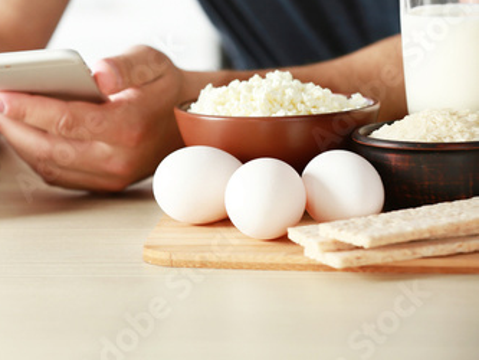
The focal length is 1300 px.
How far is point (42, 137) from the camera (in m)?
0.931
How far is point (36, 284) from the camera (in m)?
0.749
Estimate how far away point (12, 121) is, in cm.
93.9
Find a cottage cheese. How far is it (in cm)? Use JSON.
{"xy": [272, 98], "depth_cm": 87.0}
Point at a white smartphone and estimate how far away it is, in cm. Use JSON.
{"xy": [39, 74], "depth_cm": 88.5}
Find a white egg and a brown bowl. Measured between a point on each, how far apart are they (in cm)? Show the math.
White egg: at (194, 183), depth ≈ 81.4 cm
Brown bowl: at (274, 133), depth ≈ 85.3 cm
Offset in the image plane ≈ 6.3 cm
Depth offset = 85.3 - 81.4 = 3.9 cm
Straight-line distance = √(offset in the image plane² + depth offset²) = √(6.3² + 3.9²) = 7.4 cm
